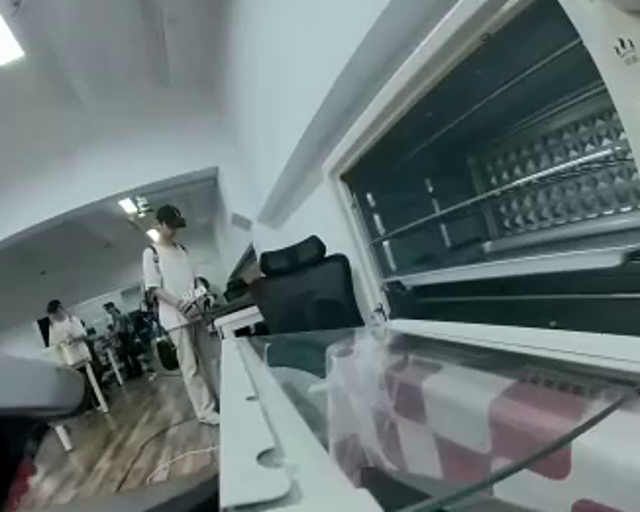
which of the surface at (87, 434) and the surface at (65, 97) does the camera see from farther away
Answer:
The surface at (65, 97)
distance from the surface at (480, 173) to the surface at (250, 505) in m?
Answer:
Around 0.54 meters
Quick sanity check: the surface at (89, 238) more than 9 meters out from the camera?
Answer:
No
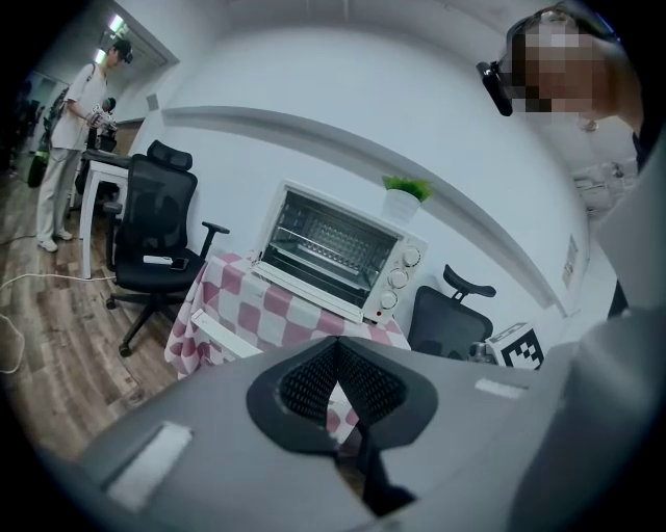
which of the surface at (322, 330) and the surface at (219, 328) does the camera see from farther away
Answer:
The surface at (322, 330)
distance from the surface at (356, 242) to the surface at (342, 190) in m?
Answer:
Around 0.48 meters
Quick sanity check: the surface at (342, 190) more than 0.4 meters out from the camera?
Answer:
Yes
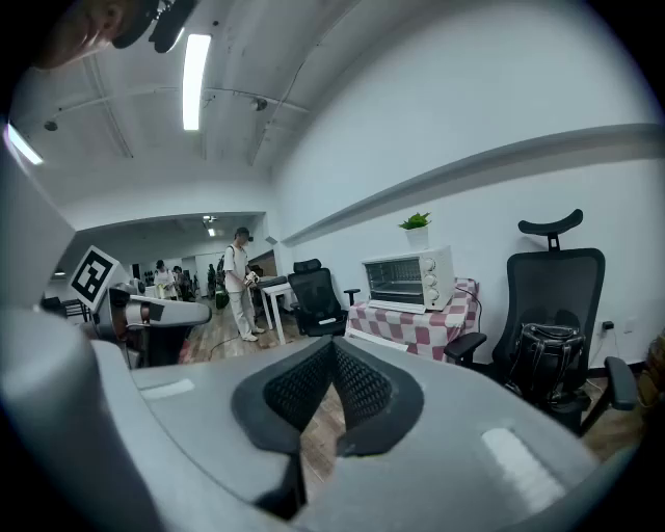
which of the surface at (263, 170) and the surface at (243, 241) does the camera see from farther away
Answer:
The surface at (263, 170)
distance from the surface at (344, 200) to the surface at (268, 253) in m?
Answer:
Around 3.18 meters
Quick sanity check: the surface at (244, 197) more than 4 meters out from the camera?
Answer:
No
